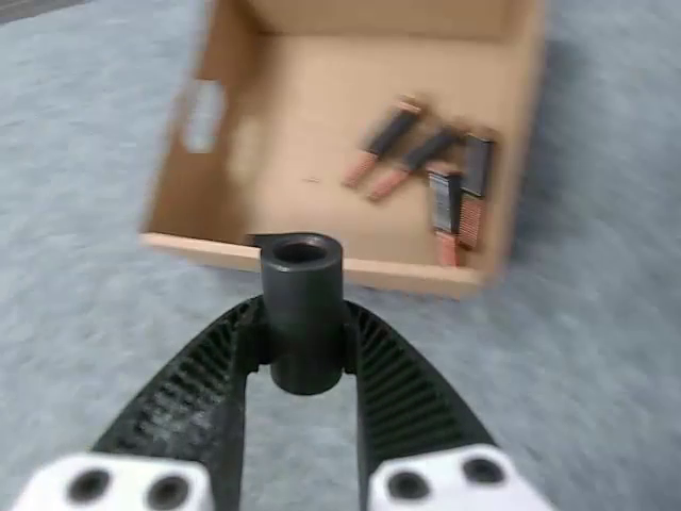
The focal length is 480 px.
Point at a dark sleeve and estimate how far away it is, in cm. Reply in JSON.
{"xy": [303, 277], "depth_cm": 11.2}
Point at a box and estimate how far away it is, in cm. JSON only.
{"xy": [197, 171], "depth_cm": 32.9}
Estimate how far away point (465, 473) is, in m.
0.079
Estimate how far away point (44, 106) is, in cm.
41.8
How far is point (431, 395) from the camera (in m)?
0.097
